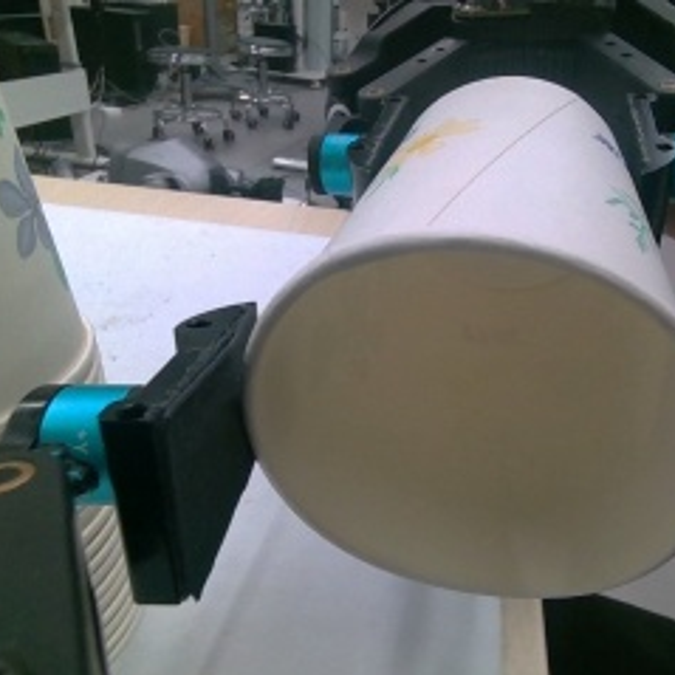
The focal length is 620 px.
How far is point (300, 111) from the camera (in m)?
3.513
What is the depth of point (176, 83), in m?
3.426
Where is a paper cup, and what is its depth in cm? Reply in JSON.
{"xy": [490, 413], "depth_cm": 8.2}
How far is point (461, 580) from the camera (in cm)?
9.4
